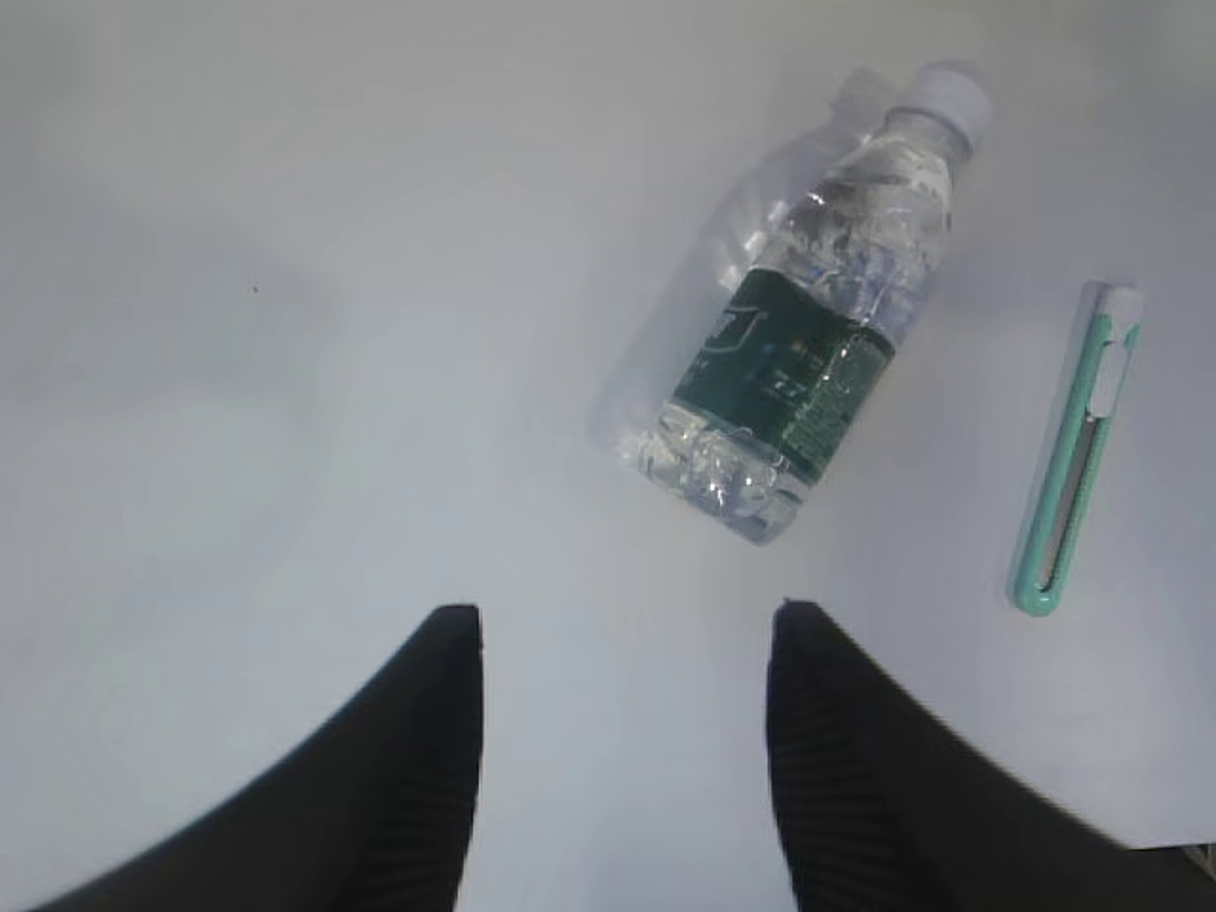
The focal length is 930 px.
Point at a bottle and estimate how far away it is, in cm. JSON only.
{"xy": [762, 409], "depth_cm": 30.9}
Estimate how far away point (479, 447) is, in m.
0.368
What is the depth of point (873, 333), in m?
0.314
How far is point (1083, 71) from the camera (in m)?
0.371
